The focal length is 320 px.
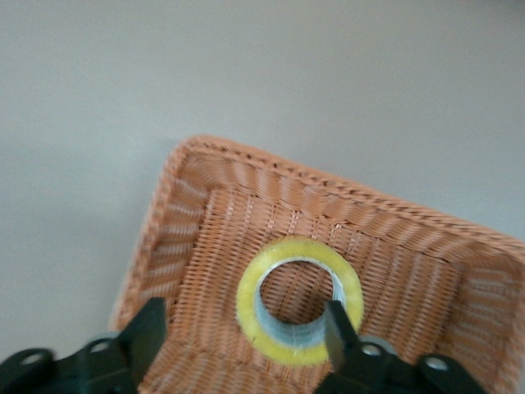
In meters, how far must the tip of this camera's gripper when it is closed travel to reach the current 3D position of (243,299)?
0.121

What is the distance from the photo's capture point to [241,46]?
347mm

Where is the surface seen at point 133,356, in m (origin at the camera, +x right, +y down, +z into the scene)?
(-0.050, 0.058, 0.118)

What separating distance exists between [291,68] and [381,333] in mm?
298

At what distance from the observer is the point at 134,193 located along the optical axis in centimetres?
34.9

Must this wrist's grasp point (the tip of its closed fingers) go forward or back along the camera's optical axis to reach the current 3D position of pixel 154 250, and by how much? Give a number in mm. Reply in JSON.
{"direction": "forward", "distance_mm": 126}

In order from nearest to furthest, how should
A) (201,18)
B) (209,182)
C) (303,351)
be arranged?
(303,351) < (209,182) < (201,18)

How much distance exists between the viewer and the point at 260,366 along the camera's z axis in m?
0.337

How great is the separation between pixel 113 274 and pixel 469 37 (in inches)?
18.28

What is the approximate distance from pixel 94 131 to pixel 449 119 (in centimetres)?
38.9

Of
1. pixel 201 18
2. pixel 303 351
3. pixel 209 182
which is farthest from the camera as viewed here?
pixel 201 18

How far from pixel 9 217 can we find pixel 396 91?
0.449 metres

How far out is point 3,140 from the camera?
1.164 ft

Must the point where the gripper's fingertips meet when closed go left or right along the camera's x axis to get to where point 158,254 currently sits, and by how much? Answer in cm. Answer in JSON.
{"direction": "left", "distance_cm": 9.0}

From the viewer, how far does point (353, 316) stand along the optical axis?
11.08 inches

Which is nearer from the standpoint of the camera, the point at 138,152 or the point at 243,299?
the point at 243,299

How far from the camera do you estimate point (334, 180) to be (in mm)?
282

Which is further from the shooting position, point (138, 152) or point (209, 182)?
point (138, 152)

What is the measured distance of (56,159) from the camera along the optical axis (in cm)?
35.2

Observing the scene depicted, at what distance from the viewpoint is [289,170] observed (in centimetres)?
28.6

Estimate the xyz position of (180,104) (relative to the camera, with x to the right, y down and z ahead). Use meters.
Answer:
(-0.093, -0.105, 0.349)

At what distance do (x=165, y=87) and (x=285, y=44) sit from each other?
0.141 meters

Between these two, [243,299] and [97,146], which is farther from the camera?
[97,146]

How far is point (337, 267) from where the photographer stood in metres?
0.283

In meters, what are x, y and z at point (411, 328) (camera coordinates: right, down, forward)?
(0.153, 0.134, 0.330)

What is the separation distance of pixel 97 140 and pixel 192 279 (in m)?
0.186

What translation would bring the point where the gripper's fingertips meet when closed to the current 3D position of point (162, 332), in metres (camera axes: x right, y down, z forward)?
(-0.039, 0.002, -0.011)
